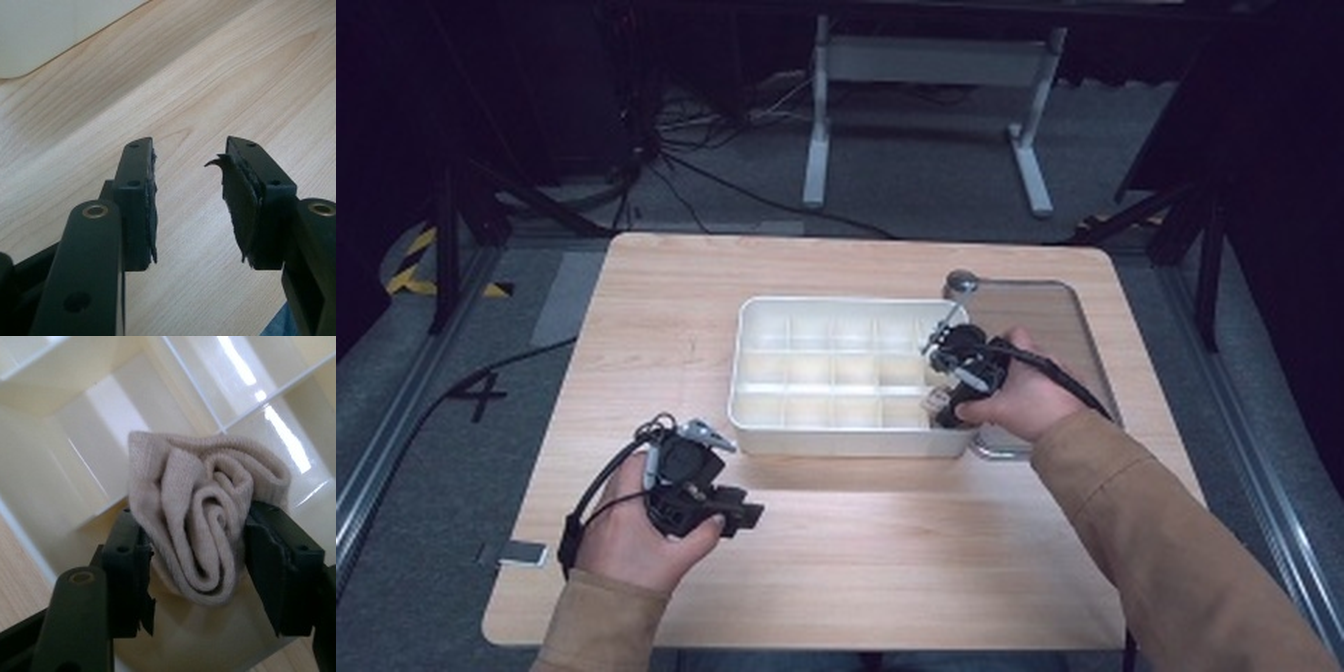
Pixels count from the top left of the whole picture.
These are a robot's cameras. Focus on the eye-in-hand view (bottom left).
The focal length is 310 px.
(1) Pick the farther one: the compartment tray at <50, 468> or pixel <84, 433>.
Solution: Pixel <84, 433>
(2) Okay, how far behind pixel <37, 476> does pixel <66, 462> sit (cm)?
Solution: 4.3 cm
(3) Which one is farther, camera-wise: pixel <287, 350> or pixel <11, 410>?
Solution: Pixel <287, 350>
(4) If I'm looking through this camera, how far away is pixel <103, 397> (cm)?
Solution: 15.5 cm
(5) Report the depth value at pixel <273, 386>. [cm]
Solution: 15.3 cm
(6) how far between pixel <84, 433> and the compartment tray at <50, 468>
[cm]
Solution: 3.6 cm
